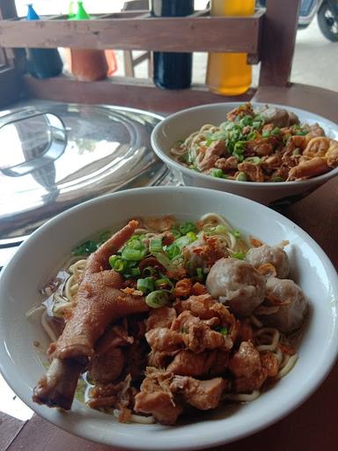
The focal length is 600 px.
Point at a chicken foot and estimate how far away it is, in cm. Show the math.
Position in the image: (87, 322)
Opposite edges: (48, 405), (135, 222)
Span in the image = sqrt((135 - 48)^2 + (405 - 222)^2) = 203 px
Real span ≈ 10.9 cm
Distance from the camera = focal length * real span / span in the image = 600 * 10.9 / 203 = 32.2 cm
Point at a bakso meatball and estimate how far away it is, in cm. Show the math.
Position in the image: (236, 285)
Opposite edges: (212, 266), (259, 304)
Span in the image = sqrt((259 - 212)^2 + (304 - 266)^2) = 60 px
Real span ≈ 3.3 cm
Distance from the camera = focal length * real span / span in the image = 600 * 3.3 / 60 = 33.0 cm
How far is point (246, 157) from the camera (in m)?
0.481
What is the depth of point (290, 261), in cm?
37.0
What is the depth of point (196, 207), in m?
0.424
